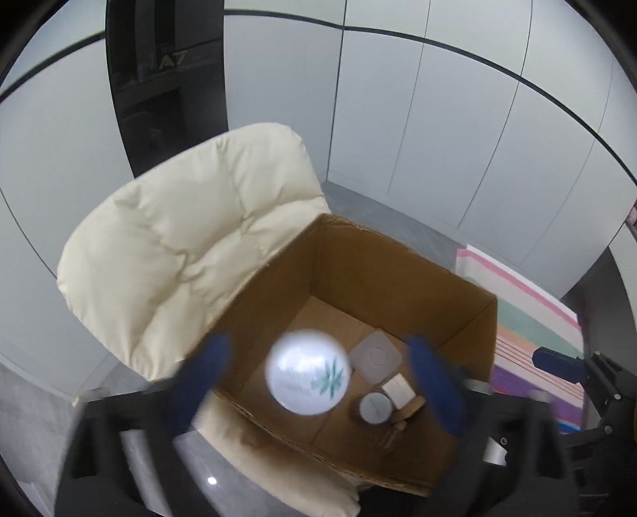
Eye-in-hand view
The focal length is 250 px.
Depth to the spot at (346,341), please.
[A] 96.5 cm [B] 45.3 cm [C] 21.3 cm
B
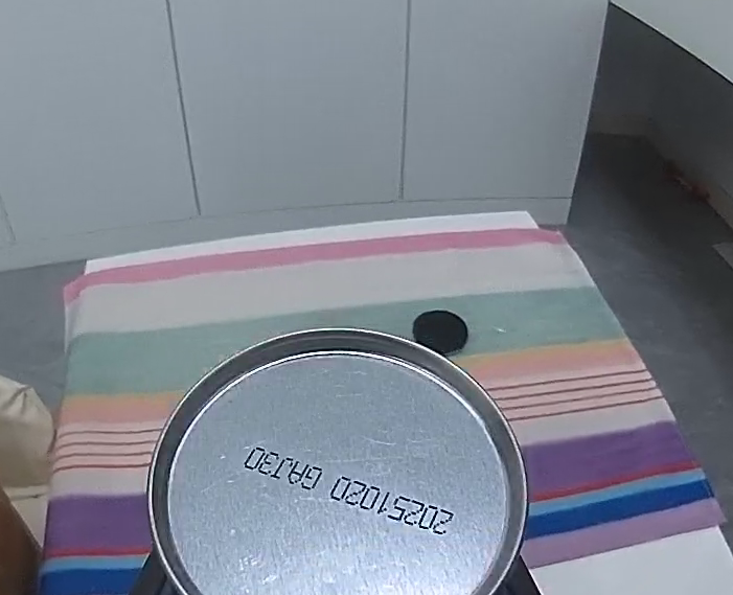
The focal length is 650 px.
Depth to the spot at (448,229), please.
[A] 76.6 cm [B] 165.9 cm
A
